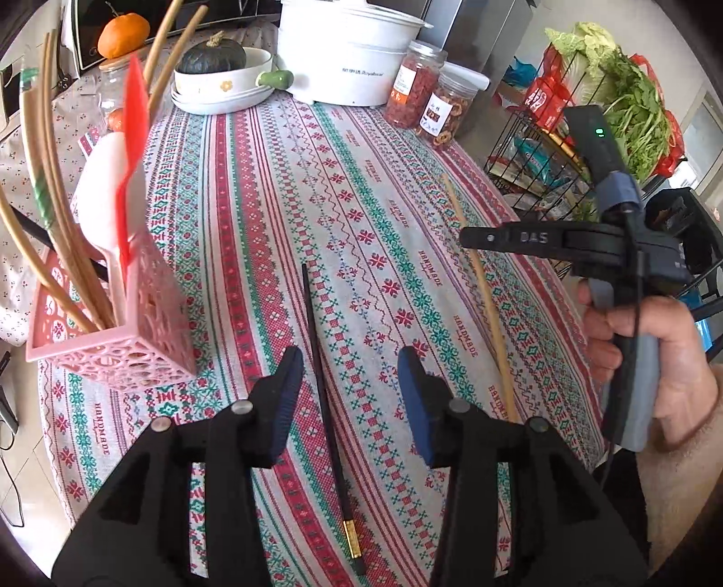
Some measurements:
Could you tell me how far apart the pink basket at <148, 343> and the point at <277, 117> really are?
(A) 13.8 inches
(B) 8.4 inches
A
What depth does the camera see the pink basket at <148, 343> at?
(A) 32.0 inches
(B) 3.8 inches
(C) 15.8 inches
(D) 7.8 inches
B
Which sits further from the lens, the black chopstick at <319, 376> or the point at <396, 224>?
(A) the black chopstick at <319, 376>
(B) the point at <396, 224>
B
